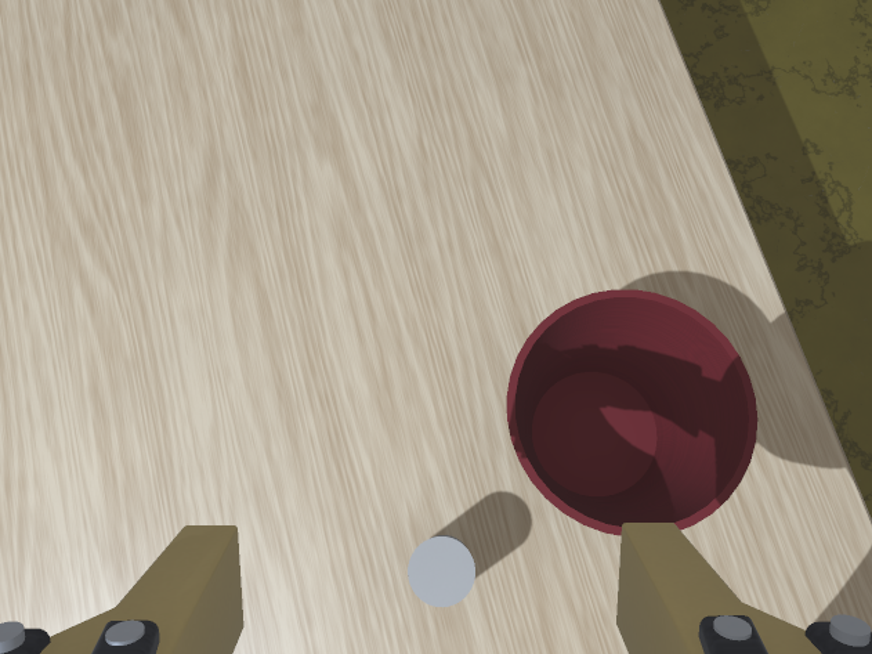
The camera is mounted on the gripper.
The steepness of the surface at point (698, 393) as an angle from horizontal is 80 degrees.
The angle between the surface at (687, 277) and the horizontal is 0 degrees.
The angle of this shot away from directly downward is 15 degrees.
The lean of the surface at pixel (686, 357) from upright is 10 degrees.
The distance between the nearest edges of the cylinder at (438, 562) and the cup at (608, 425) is 3.5 centimetres.
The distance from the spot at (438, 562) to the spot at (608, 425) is 10.3 centimetres.
